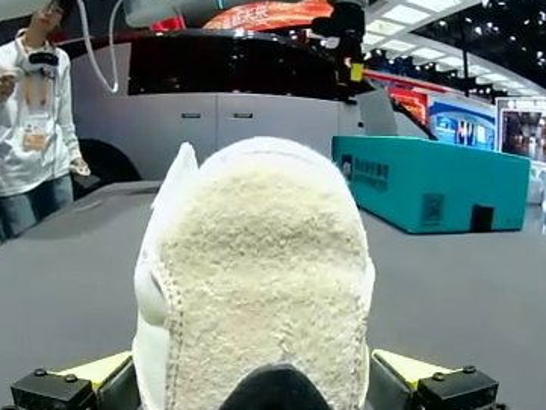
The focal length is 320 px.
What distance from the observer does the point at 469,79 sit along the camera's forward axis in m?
5.46

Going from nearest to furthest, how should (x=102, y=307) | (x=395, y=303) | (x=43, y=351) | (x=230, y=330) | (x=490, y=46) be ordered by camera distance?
1. (x=230, y=330)
2. (x=43, y=351)
3. (x=102, y=307)
4. (x=395, y=303)
5. (x=490, y=46)

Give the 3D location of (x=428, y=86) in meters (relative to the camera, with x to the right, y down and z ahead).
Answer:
(3.059, -2.382, 5.491)

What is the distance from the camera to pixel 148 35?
2.35 m

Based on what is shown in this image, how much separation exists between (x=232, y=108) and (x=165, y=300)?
8.639 ft

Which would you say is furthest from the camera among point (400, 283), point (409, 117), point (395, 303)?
point (409, 117)

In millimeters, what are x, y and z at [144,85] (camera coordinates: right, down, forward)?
(-1055, -1035, 2422)

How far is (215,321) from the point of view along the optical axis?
63 mm

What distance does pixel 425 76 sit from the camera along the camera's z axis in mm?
5593

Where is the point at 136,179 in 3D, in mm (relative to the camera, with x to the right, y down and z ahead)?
(-1120, -234, 2487)

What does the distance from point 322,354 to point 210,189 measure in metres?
0.05

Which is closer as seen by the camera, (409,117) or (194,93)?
(194,93)

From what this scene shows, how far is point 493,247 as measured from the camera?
0.40 meters

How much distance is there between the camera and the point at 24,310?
0.20 metres

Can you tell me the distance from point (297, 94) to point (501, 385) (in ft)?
9.00

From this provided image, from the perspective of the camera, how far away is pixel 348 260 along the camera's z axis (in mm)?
74

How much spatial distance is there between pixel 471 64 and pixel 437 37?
0.98m

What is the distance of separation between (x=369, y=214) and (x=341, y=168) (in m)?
0.17

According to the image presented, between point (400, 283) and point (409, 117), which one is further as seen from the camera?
point (409, 117)

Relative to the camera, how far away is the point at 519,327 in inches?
7.55

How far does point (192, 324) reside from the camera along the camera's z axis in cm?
6.2

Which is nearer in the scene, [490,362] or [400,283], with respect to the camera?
[490,362]

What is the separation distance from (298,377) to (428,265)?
0.32m
